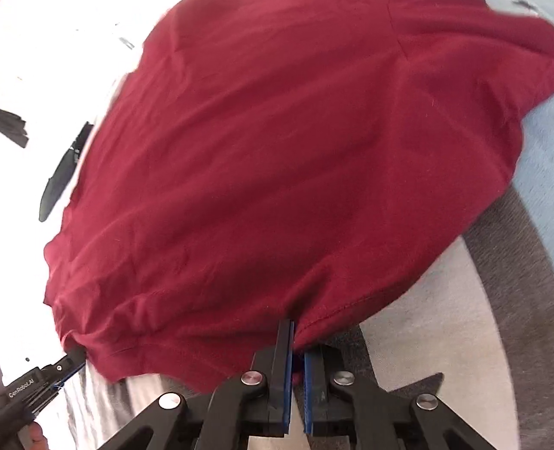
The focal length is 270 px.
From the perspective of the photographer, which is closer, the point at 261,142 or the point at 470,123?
the point at 470,123

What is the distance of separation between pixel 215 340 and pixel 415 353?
90 millimetres

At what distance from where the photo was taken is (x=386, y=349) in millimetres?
85

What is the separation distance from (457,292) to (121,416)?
0.781 feet

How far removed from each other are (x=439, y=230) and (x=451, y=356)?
0.048m

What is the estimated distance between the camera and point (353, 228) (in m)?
0.105

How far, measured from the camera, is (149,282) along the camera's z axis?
14.4 centimetres

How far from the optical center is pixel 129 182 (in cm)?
18.4

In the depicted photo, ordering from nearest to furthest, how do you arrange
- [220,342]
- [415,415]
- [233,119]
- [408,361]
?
1. [415,415]
2. [408,361]
3. [220,342]
4. [233,119]

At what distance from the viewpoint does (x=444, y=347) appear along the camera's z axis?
2.92 inches

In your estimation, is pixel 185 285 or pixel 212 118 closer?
pixel 185 285

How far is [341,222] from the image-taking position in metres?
0.108

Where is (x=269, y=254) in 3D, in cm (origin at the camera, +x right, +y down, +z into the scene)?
(-0.3, 1.3, 11.4)

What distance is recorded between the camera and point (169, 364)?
0.122 m

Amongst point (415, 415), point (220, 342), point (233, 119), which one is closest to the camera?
point (415, 415)

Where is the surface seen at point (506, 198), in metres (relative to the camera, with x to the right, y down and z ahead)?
(0.097, -0.014, 0.080)

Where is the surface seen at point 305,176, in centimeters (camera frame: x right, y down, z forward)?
(1.3, -2.3, 11.9)

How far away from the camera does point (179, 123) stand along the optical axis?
173 millimetres

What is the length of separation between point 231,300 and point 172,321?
0.138ft

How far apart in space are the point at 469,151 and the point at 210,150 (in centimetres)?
13.6

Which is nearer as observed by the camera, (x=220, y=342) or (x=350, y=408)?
(x=350, y=408)

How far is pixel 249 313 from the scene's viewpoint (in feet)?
0.366

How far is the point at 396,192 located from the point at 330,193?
29mm
